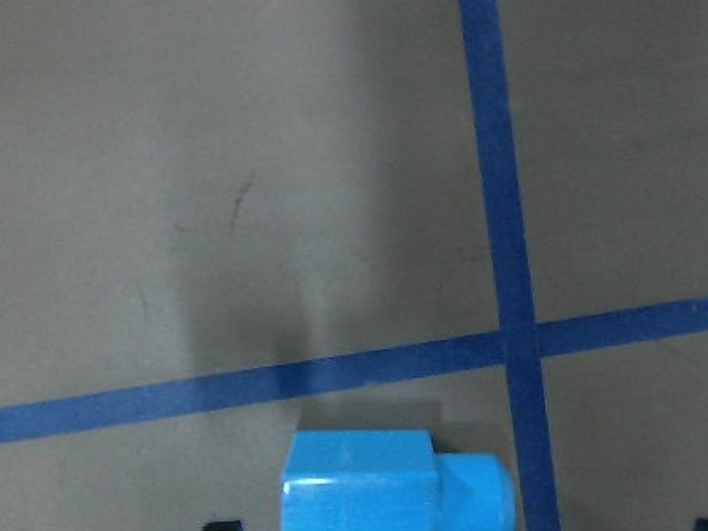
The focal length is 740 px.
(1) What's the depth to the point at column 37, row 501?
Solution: around 21.5 centimeters
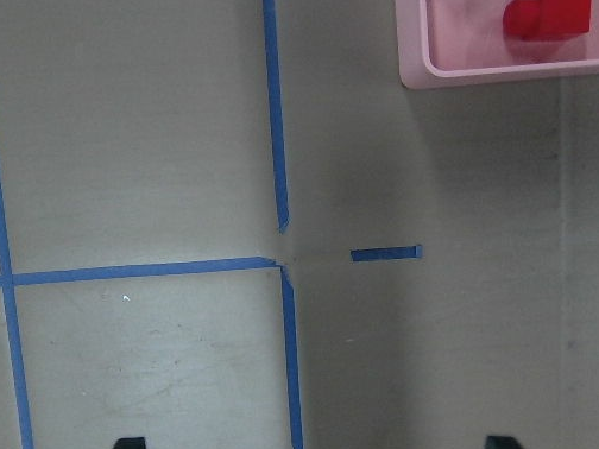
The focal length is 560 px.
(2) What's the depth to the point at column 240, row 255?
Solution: around 48.1 centimeters
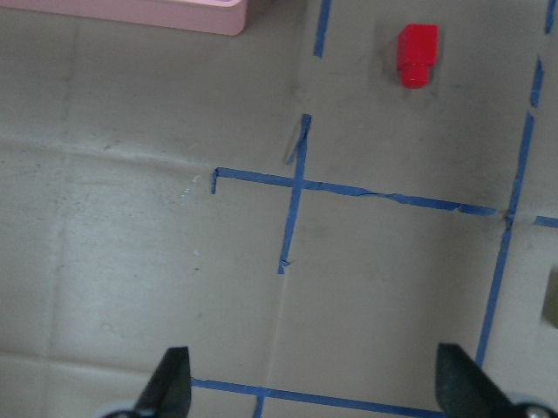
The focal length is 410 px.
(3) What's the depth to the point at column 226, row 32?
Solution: around 40.4 centimeters
